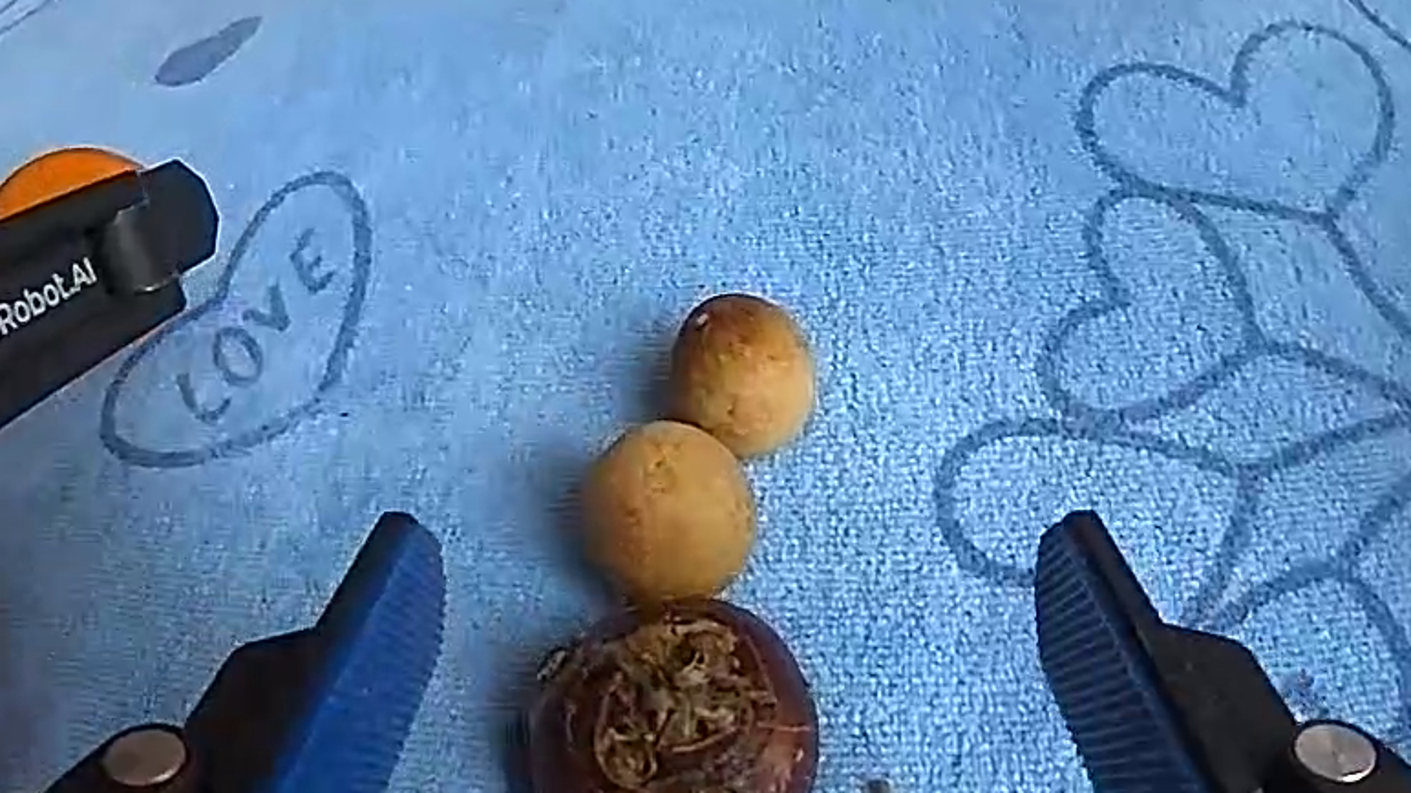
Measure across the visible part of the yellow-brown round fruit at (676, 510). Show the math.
Physical size: about 2.6 cm
Endpoints: (580, 510), (753, 510)
Apparent size = 753 - 580 = 173 px
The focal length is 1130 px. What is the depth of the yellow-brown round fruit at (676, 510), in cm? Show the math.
Depth = focal length * physical size / apparent size = 1130 * 2.6 / 173 = 17.0 cm
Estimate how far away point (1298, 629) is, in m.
0.15
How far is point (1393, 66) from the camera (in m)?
0.23
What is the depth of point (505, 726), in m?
0.16
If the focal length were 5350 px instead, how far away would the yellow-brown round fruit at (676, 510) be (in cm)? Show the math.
Depth = focal length * physical size / apparent size = 5350 * 2.6 / 173 = 80.4 cm
